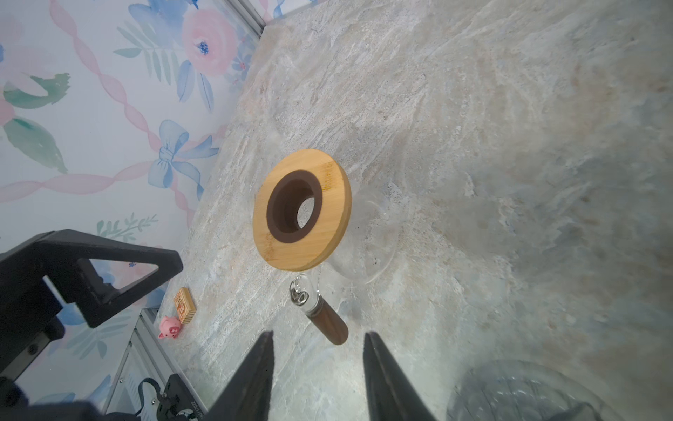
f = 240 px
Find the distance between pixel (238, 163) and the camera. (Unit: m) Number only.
0.49

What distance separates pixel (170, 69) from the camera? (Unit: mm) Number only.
519

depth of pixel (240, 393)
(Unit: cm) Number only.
6

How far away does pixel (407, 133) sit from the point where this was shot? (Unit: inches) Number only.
12

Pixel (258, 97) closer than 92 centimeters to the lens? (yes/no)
yes

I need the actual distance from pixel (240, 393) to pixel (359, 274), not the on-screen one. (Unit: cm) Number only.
23

